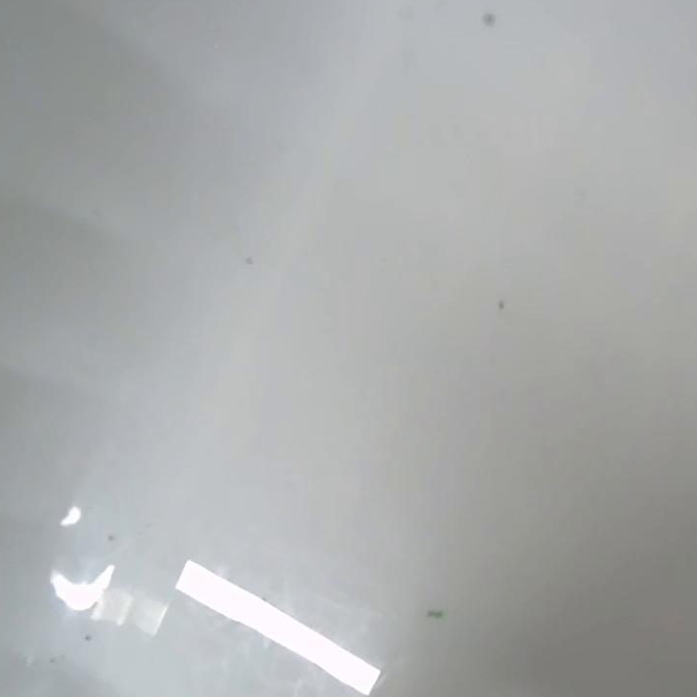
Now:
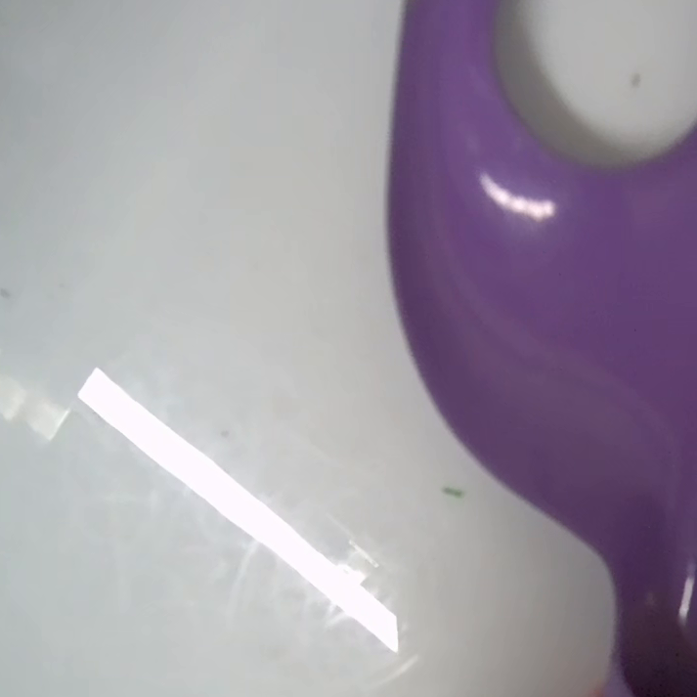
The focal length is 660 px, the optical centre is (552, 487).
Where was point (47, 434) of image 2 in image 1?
[151, 630]
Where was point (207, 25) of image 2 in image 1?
[221, 342]
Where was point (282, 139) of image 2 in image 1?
[278, 398]
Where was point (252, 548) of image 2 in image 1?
[299, 685]
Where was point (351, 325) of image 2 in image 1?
[343, 509]
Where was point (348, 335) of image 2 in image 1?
[342, 516]
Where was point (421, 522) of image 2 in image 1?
[417, 640]
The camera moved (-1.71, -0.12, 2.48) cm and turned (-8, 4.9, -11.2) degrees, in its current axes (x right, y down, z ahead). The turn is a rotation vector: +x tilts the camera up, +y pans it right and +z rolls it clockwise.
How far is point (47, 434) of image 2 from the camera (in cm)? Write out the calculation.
Same point in image 1: (151, 630)
Lens distortion: small, but non-square pixels can throw off triangulation
Depth ≈ 7.6 cm
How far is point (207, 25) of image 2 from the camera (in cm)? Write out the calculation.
Same point in image 1: (221, 342)
Lens distortion: small, but non-square pixels can throw off triangulation
Depth ≈ 6.2 cm
